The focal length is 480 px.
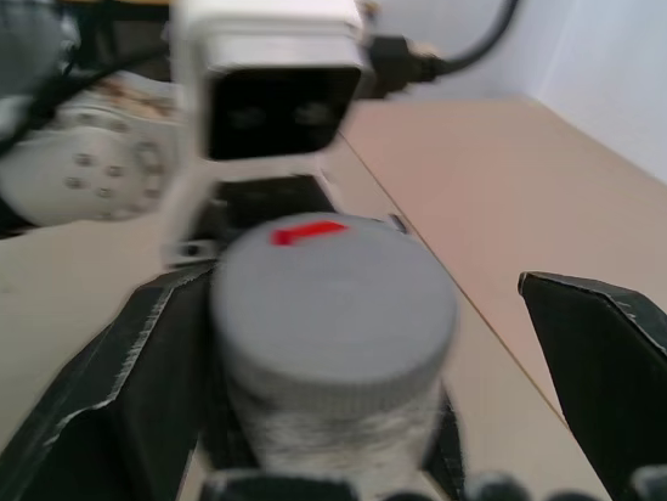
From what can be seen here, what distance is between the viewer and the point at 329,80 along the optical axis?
0.114 meters

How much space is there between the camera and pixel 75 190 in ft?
0.662

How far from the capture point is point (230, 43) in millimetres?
103

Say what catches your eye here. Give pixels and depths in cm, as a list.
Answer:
- lid (333,298): 8.7 cm

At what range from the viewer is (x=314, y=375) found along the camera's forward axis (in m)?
0.075

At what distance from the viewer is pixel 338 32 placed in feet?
0.371

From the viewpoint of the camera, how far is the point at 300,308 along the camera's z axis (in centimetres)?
8.5

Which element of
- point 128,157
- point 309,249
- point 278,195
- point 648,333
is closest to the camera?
point 648,333

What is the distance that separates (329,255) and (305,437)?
0.034 m

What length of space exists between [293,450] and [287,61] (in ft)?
0.266

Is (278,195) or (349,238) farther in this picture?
(278,195)

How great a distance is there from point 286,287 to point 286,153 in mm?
64

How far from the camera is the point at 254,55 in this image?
0.104 m

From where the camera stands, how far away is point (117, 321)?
69mm

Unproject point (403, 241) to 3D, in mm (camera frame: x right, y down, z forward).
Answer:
(15, -2, 102)

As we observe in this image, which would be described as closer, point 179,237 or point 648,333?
point 648,333

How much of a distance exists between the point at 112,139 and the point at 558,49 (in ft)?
2.413

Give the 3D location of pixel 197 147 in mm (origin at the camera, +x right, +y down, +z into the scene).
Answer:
(-38, -29, 134)
